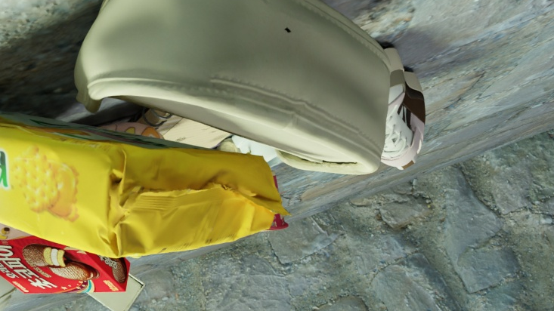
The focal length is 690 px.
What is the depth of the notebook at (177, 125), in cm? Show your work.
Edges: (138, 117), (221, 143)
Actual span ~ 8.8 cm
Apparent span = sqrt((221 - 138)**2 + (143 - 117)**2) = 87 px
Distance from the camera = focal length * actual span / apparent span = 690 * 8.8 / 87 = 69.8 cm
